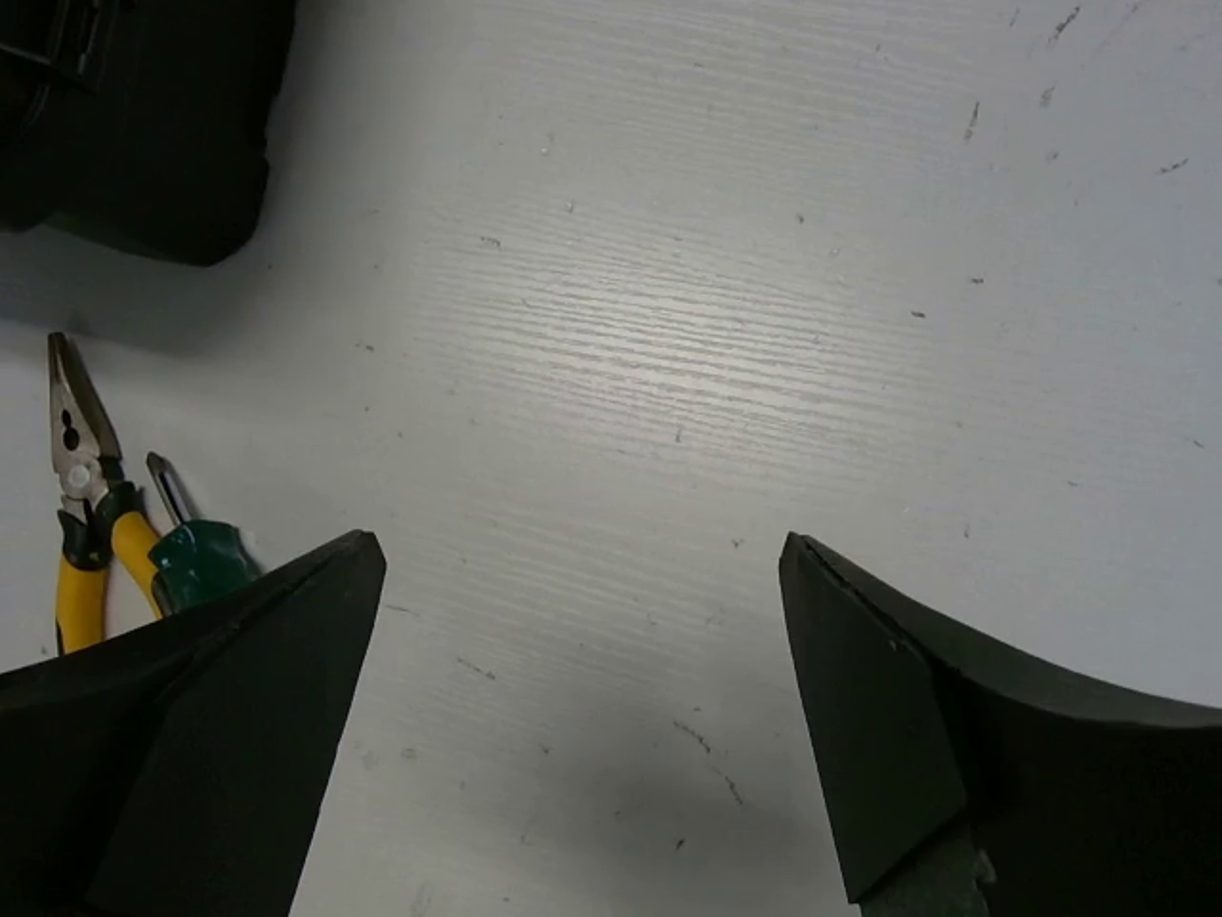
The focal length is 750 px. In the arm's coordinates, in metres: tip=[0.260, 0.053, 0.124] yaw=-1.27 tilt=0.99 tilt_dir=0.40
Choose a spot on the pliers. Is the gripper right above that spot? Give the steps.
Pliers: at (104, 524)
Spot straight below the gripper: (643, 549)
Error right in the picture ≈ -0.205 m
Error up in the picture ≈ 0.007 m
Picture right, in the arm's axes = (cos(yaw), sin(yaw)) = (cos(-1.27), sin(-1.27)) = (0.296, -0.955)
Picture up, in the arm's axes = (-sin(yaw), cos(yaw)) = (0.955, 0.296)
Move = error right · picture right + error up · picture up = -0.205 · (0.296, -0.955) + 0.007 · (0.955, 0.296) = (-0.054, 0.198) m
New position = tip + move = (0.260, 0.053) + (-0.054, 0.198) = (0.206, 0.251) m
Distance to move = √((-0.054)² + 0.198²) = 0.205 m
Lined up (within 0.02 m)? 0.205 ≥ 0.02, so no
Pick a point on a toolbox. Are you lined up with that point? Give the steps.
Toolbox: at (134, 100)
Spot straight below the gripper: (643, 549)
Error right in the picture ≈ -0.135 m
Error up in the picture ≈ 0.126 m
Picture right, in the arm's axes = (cos(yaw), sin(yaw)) = (cos(-1.27), sin(-1.27)) = (0.296, -0.955)
Picture up, in the arm's axes = (-sin(yaw), cos(yaw)) = (0.955, 0.296)
Move = error right · picture right + error up · picture up = -0.135 · (0.296, -0.955) + 0.126 · (0.955, 0.296) = (0.080, 0.166) m
New position = tip + move = (0.260, 0.053) + (0.080, 0.166) = (0.340, 0.219) m
Distance to move = √(0.080² + 0.166²) = 0.184 m
Lined up (within 0.02 m)? 0.184 ≥ 0.02, so no
